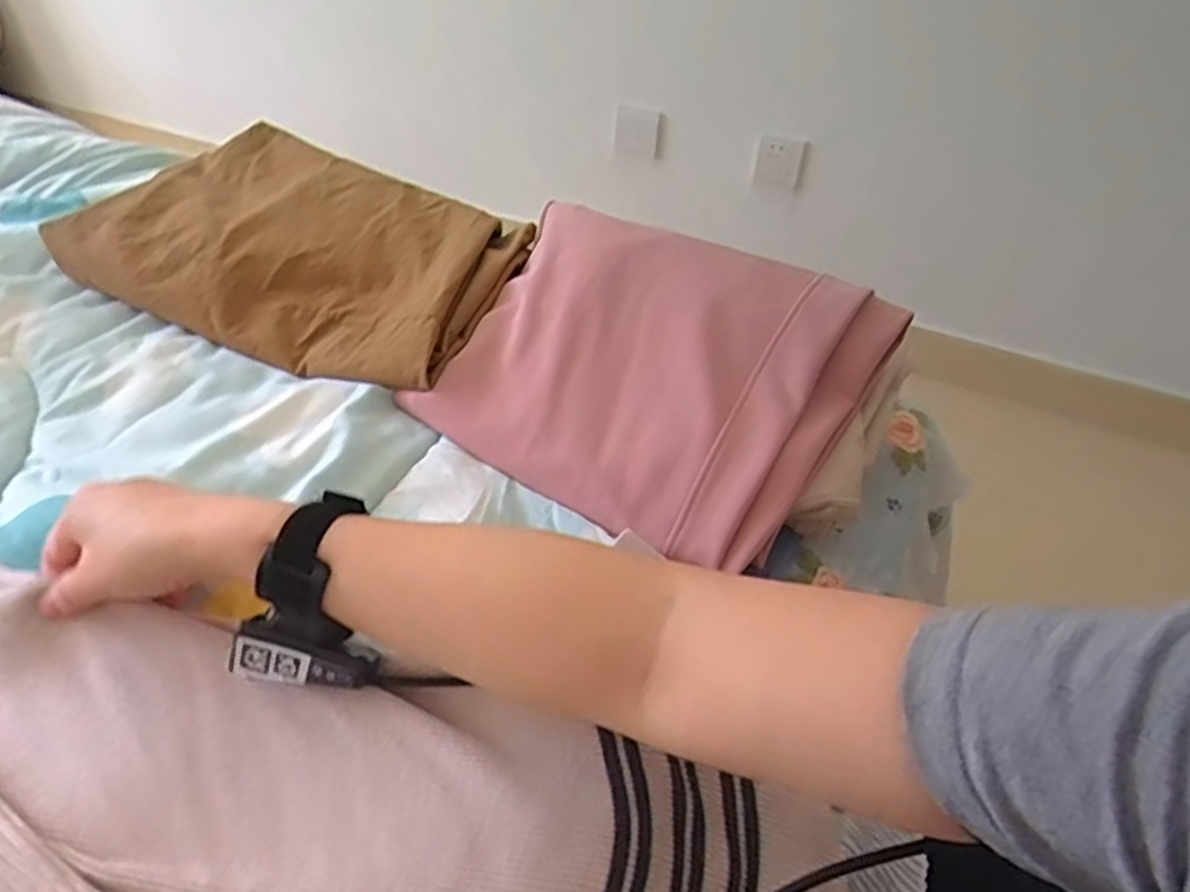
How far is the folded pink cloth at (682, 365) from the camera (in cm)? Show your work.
Edge pixels: (503, 286), (821, 461)
Physical size ≈ 27.0 cm
Size in pixels = sqrt((821 - 503)^2 + (461 - 286)^2) = 363 px
Focal length ≈ 760 px
Distance from the camera = focal length * physical size / size in pixels = 760 * 27.0 / 363 = 56.5 cm
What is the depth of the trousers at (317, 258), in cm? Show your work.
Edge pixels: (42, 224), (439, 373)
Physical size ≈ 38.9 cm
Size in pixels = sqrt((439 - 42)^2 + (373 - 224)^2) = 424 px
Distance from the camera = focal length * physical size / size in pixels = 760 * 38.9 / 424 = 69.7 cm
